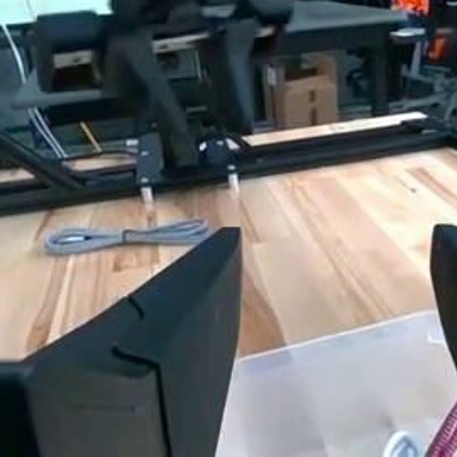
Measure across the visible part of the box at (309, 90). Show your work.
Actual size ~ 46.6 cm
Opposite edges: (265, 94), (338, 88)
Size in pixels = sqrt((338 - 265)**2 + (94 - 88)**2) = 73 px
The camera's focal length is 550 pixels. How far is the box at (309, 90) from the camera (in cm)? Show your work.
Distance from the camera = focal length * actual size / size in pixels = 550 * 46.6 / 73 = 351.1 cm
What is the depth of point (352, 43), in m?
1.155
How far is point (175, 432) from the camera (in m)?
0.064
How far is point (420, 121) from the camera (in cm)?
86.1
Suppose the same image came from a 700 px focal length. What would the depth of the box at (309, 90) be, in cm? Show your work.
Distance from the camera = focal length * actual size / size in pixels = 700 * 46.6 / 73 = 446.8 cm
